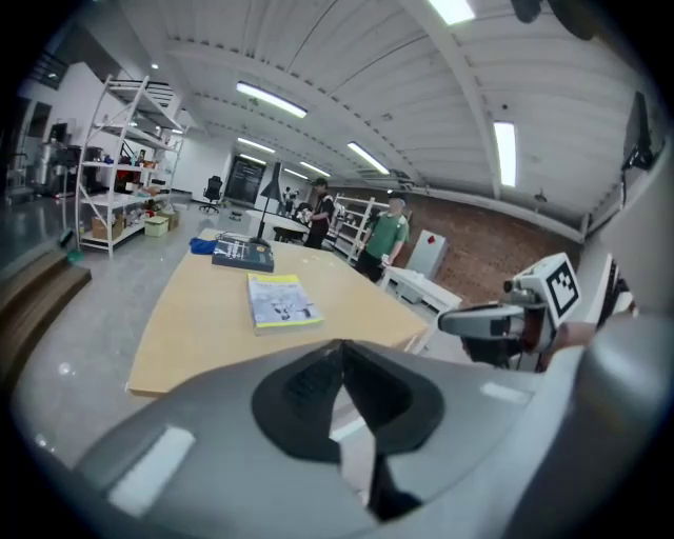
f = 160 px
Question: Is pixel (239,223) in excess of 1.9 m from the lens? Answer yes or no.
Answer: yes

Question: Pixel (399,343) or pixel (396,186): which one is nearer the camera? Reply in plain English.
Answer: The closer one is pixel (399,343).

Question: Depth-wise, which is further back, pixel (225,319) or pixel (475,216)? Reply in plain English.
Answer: Farther: pixel (475,216)

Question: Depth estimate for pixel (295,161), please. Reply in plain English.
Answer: It's roughly 5.20 m from the lens.

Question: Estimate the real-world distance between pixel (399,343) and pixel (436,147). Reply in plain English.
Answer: Somewhere around 3.17 m.

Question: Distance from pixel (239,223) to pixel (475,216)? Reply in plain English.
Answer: roughly 6.11 m

